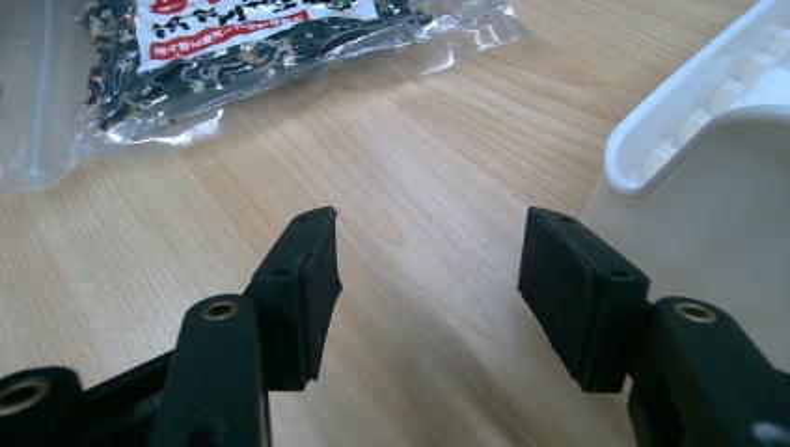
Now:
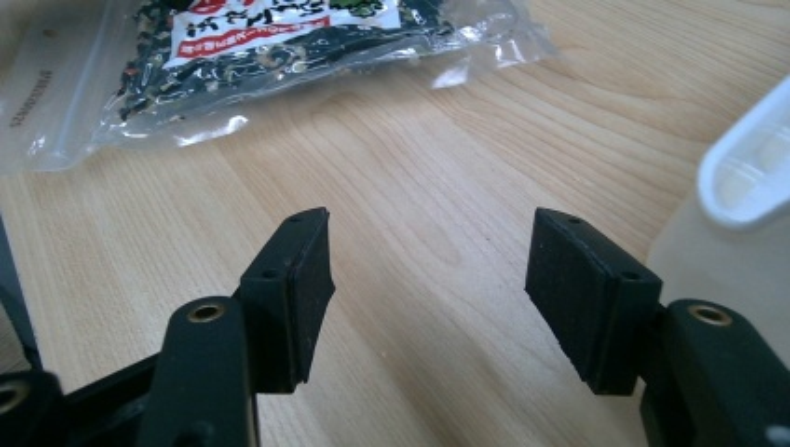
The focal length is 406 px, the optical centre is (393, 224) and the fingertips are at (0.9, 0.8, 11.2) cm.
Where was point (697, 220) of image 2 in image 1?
[607, 190]
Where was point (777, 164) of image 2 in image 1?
[686, 142]
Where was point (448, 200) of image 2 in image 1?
[394, 185]
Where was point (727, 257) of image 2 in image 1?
[630, 223]
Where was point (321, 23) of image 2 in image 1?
[299, 17]
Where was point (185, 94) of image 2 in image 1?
[168, 97]
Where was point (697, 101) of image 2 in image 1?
[628, 88]
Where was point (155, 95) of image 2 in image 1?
[136, 101]
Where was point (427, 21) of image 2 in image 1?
[401, 11]
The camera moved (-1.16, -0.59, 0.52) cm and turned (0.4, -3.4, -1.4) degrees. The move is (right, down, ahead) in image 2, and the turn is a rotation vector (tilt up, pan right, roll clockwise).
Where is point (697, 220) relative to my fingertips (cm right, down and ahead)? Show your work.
Match in image 1: (607, 190)
Lens distortion: small
Without the rotation = (607, 190) rotated by (-0.4, 3.4, 1.4) degrees = (639, 197)
Disparity in x = 639 - 697 = -58 px
Pixels from centre = 639 - 393 = 246 px
Depth = (focal length · move right - pixels from centre · move ahead) / disparity = (406 · (-1.16) - 246 · 0.52) / (-58) = (-470.96 - 127.92) / (-58) = -598.88 / (-58) = 10.3 cm
Right of the camera = (x - centre x) · depth / focal length = (697 - 393) · 10.3 / 406 = 7.7 cm
Down from the camera = (y - centre y) · depth / focal length = (220 - 224) · 10.3 / 406 = -0.1 cm
Offset = (right, down, depth) - fingertips = (7.7, -0.1, 10.3) - (0.9, 0.8, 11.2) = (6.8, -0.9, -0.9) cm
Between the fingers? no
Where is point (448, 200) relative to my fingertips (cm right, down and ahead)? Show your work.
Match in image 1: (394, 185)
Lens distortion: small
Without the rotation = (394, 185) rotated by (-0.4, 3.4, 1.4) degrees = (419, 188)
Disparity in x = 419 - 448 = -29 px
Pixels from centre = 419 - 393 = 26 px
Depth = (focal length · move right - pixels from centre · move ahead) / disparity = (406 · (-1.16) - 26 · 0.52) / (-29) = (-470.96 - 13.52) / (-29) = -484.48 / (-29) = 16.7 cm
Right of the camera = (x - centre x) · depth / focal length = (448 - 393) · 16.7 / 406 = 2.3 cm
Down from the camera = (y - centre y) · depth / focal length = (200 - 224) · 16.7 / 406 = -1.0 cm
Offset = (right, down, depth) - fingertips = (2.3, -1.0, 16.7) - (0.9, 0.8, 11.2) = (1.4, -1.8, 5.5) cm
Between the fingers? no
